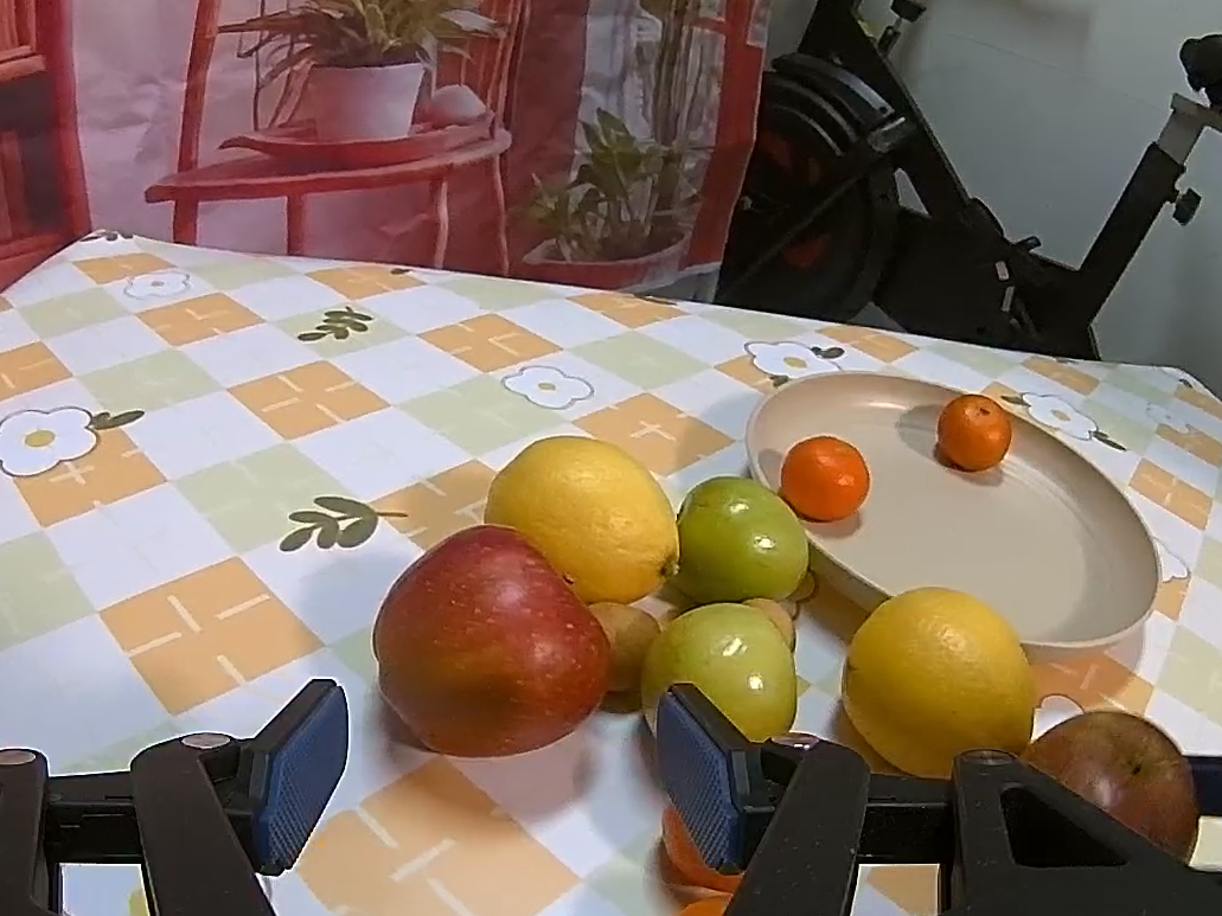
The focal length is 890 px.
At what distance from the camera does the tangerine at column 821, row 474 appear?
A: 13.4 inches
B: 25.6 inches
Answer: A
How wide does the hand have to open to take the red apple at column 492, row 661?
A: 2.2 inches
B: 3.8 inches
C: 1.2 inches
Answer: A
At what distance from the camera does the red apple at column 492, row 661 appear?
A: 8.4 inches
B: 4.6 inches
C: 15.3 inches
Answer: A
